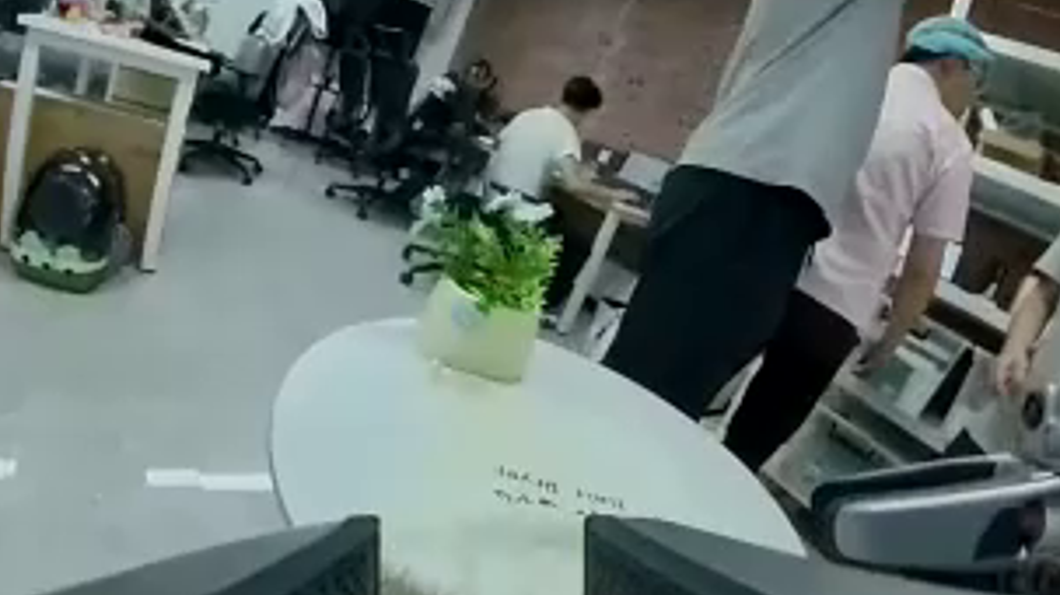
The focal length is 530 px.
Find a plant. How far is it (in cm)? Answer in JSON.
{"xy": [498, 250], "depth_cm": 52.4}
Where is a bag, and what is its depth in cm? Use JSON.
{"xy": [71, 229], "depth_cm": 136.3}
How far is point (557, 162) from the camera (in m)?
2.59
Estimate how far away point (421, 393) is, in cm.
46.3
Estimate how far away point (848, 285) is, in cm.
106.7
